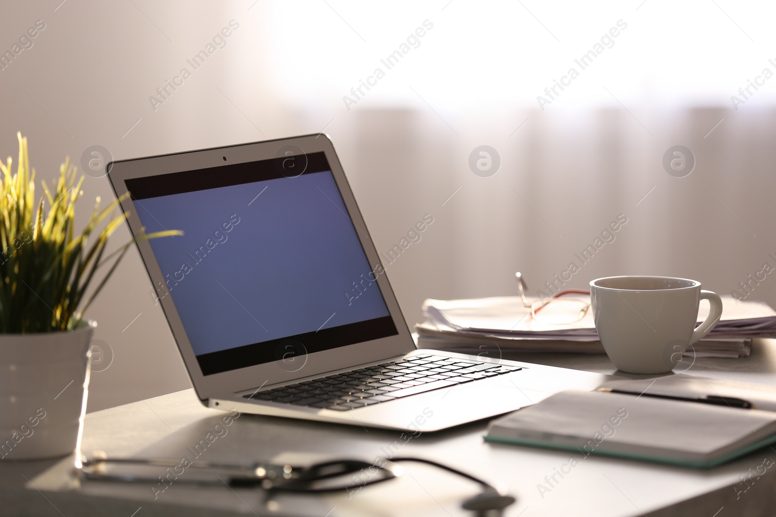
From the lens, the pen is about 894 mm away.
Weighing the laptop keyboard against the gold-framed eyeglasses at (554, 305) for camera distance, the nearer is the laptop keyboard.
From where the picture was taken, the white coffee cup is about 1057 mm away.
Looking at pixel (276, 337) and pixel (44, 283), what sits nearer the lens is pixel (44, 283).
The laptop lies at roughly 1051 mm from the camera.
